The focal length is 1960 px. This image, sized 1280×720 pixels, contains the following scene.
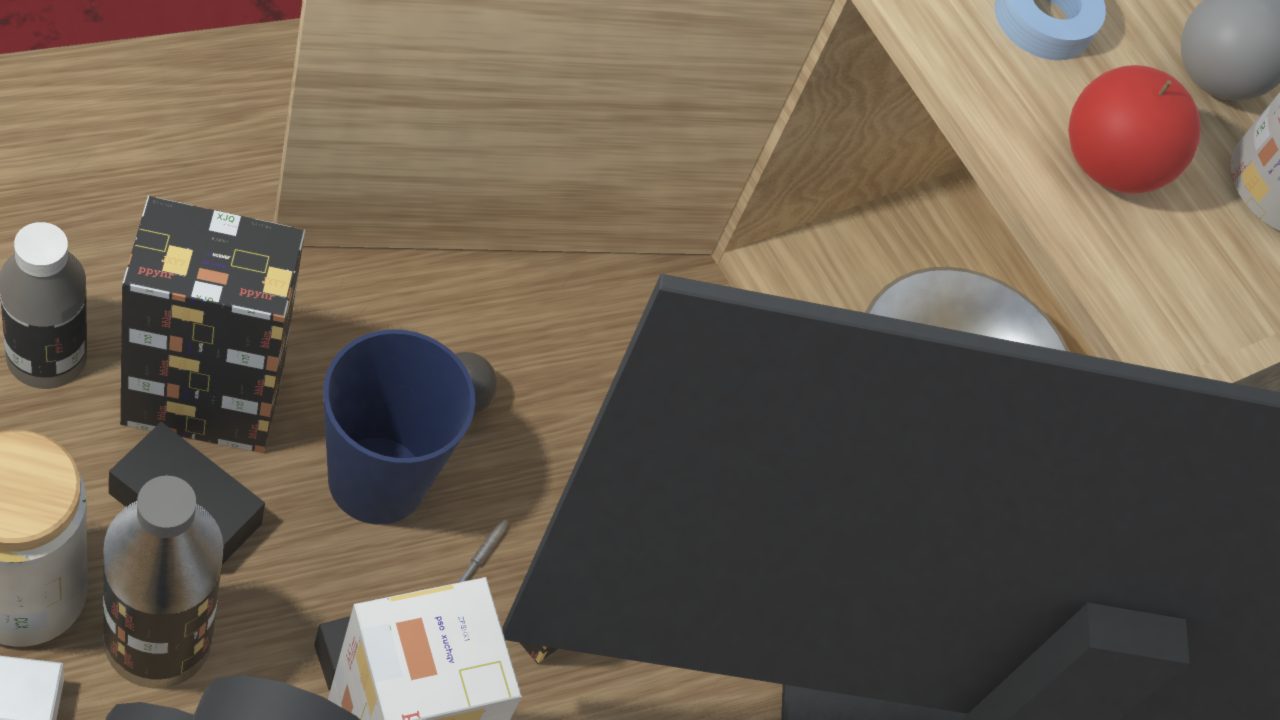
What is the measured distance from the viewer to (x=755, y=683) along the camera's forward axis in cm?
125.9

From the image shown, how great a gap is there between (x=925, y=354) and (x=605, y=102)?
1.533 feet

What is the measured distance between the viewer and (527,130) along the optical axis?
49.47 inches

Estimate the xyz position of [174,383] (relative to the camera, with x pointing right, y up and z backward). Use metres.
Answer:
(-0.284, -0.014, -1.194)

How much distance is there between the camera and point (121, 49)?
139.1 centimetres

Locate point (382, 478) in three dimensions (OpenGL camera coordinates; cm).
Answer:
(-15.4, -7.1, -117.6)

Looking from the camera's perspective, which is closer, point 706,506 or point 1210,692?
point 706,506

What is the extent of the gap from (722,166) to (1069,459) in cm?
48.3

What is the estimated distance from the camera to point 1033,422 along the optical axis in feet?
2.845

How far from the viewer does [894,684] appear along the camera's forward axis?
113.1 cm

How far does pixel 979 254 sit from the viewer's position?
1.458 m

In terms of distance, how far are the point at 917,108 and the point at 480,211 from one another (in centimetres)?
31.1

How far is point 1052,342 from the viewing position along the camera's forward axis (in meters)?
1.385

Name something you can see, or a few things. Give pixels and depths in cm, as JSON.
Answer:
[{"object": "box", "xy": [206, 322], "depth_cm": 113.0}, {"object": "cup", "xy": [392, 418], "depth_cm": 126.3}]

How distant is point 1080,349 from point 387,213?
514 millimetres

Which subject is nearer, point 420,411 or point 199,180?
point 420,411

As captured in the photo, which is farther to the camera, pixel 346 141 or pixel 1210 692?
pixel 346 141

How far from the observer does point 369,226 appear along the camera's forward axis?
1330 mm
